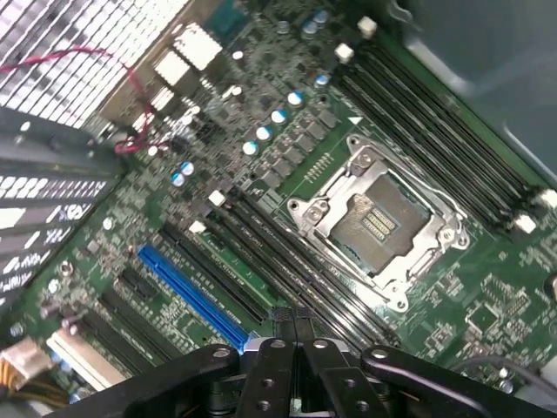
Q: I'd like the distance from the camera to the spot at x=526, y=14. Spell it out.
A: thirteen centimetres
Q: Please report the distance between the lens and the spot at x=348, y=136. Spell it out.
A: twenty-two centimetres
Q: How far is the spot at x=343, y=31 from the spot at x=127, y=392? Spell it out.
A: twenty-two centimetres
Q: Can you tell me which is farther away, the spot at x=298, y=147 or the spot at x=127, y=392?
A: the spot at x=298, y=147
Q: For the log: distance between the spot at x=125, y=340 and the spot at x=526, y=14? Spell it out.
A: twenty-eight centimetres
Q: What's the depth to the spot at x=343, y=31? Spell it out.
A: twenty-two centimetres
